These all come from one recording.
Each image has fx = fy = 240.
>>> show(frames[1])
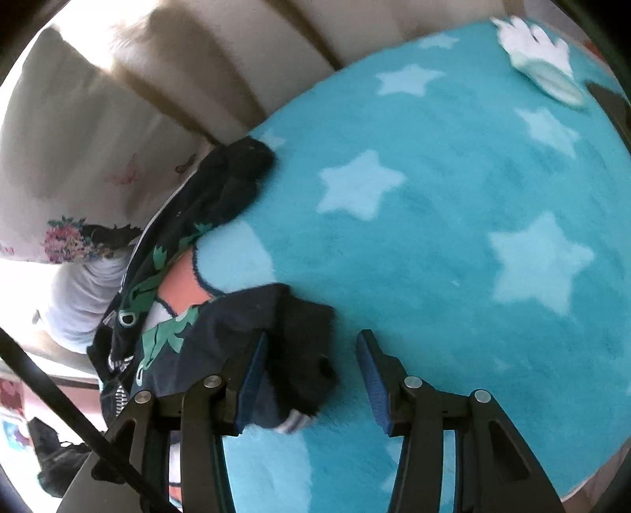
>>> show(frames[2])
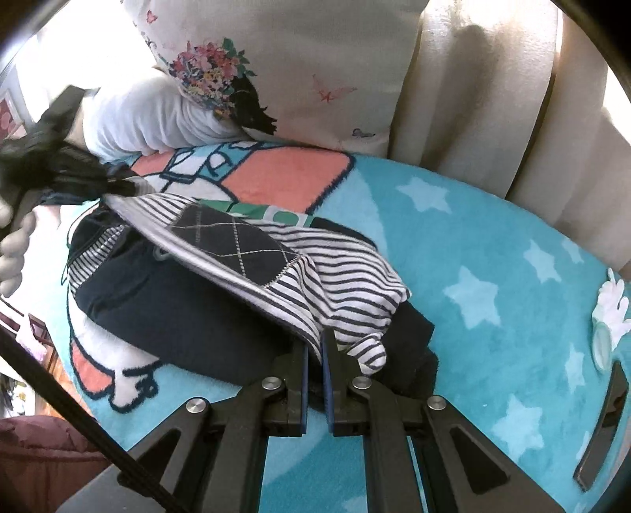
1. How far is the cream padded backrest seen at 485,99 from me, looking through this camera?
14.9 cm
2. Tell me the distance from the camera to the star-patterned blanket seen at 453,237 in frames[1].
11.1 cm
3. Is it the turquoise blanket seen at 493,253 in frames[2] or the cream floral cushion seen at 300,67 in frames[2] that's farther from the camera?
the turquoise blanket
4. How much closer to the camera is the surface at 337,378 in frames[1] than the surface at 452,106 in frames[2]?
6.2 cm
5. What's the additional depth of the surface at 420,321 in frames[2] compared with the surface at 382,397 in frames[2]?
7.6 cm
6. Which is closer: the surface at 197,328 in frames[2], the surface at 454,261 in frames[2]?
the surface at 197,328 in frames[2]
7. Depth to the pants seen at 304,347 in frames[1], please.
11.6 cm
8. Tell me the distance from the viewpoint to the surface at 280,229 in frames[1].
17.3 cm
